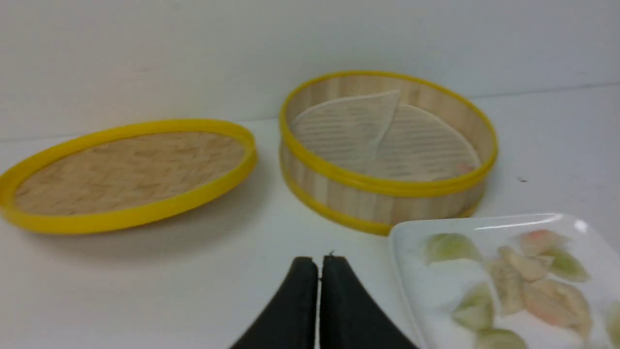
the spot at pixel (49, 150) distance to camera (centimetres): 50.8
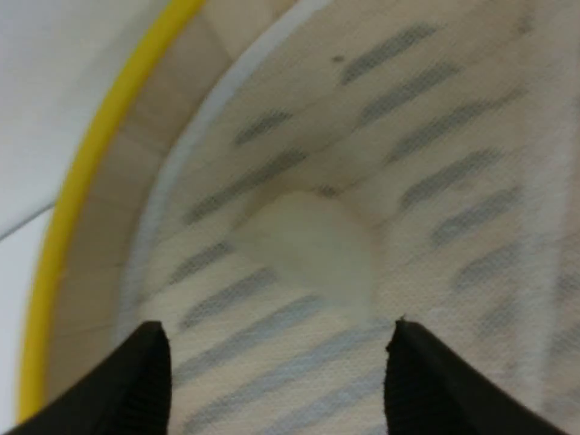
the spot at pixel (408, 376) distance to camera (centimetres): 10.3
